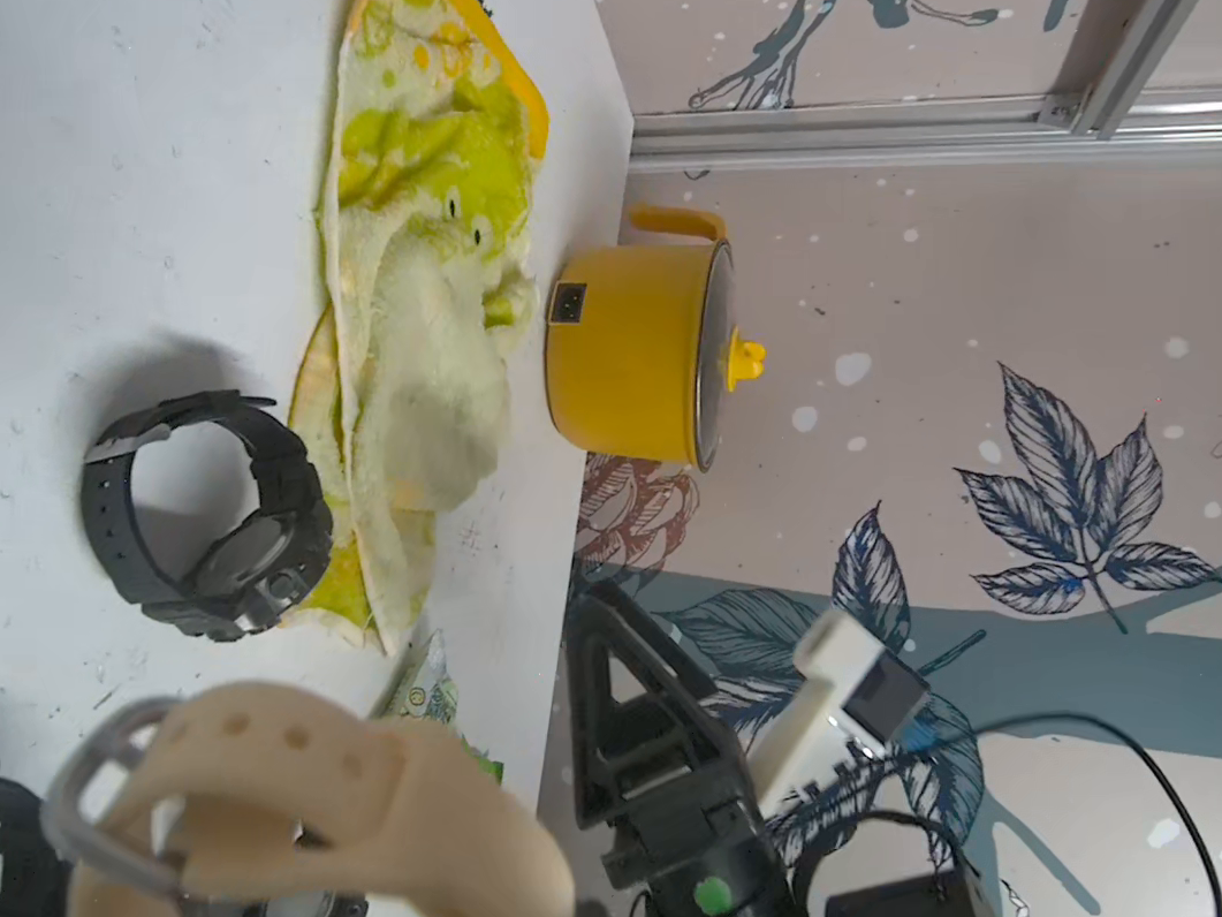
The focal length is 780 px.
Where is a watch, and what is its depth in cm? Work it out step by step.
Position in the image: (257, 573)
Edge pixels: (96, 555), (319, 481)
Span in the image = √((319 − 96)² + (555 − 481)²) = 235 px
True span ≈ 7.4 cm
Distance = focal length × true span / span in the image = 780 × 7.4 / 235 = 24.6 cm
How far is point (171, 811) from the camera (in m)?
0.087
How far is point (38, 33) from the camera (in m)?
0.210
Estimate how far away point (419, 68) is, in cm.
37.9
